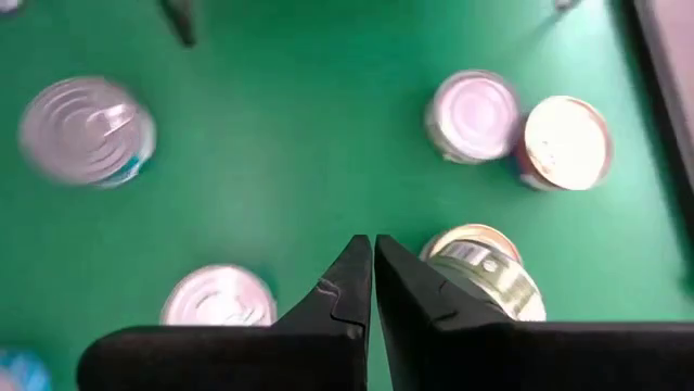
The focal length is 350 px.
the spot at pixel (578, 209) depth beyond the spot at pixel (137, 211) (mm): 53
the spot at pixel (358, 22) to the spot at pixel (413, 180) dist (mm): 169
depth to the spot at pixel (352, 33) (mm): 352
